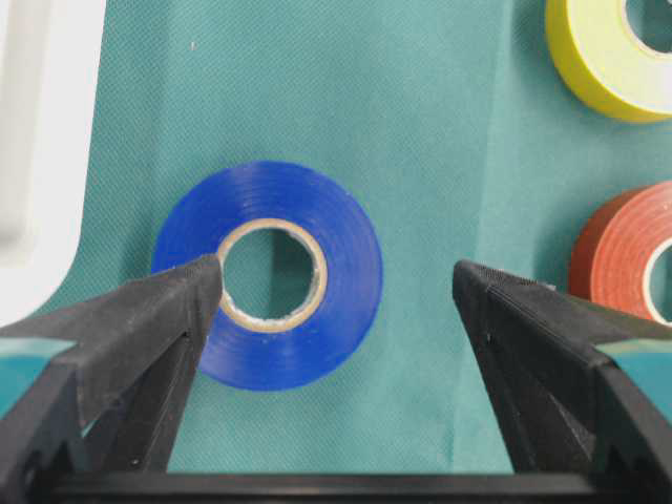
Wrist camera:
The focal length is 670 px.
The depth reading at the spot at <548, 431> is 0.127 metres.
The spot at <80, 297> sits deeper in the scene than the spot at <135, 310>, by 0.102 metres.
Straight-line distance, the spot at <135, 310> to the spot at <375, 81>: 0.147 metres.
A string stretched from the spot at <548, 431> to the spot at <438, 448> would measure 0.117 metres.
